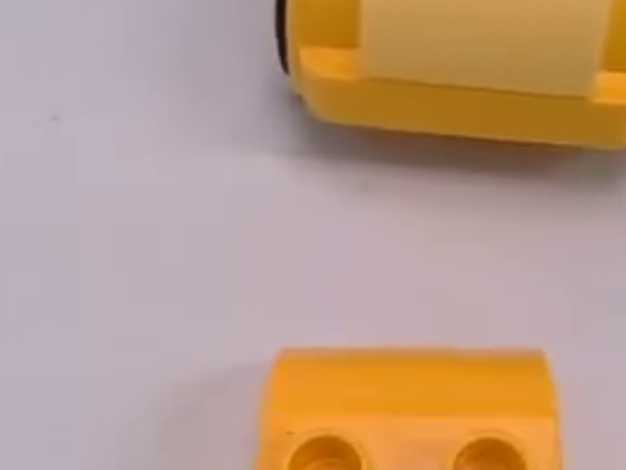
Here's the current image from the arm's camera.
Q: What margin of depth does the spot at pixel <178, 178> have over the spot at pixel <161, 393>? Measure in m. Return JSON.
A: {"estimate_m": 0.022}
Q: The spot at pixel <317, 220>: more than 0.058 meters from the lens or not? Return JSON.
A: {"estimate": true}
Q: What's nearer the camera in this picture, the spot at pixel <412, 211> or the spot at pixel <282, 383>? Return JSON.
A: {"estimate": "spot at pixel <282, 383>"}
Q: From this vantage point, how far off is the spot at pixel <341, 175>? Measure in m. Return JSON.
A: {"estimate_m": 0.144}
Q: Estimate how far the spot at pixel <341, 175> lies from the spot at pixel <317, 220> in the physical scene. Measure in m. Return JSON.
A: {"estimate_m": 0.009}
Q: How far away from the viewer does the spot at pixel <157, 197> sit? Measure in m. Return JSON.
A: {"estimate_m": 0.145}
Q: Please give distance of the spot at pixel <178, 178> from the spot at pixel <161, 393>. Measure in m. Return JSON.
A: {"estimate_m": 0.037}
